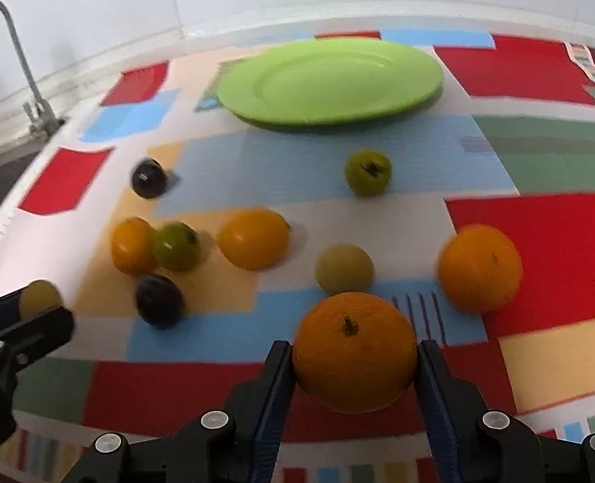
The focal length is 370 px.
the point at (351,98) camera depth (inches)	12
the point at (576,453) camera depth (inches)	2
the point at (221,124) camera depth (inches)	13
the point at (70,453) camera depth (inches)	6
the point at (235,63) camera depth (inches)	17
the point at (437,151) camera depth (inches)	10
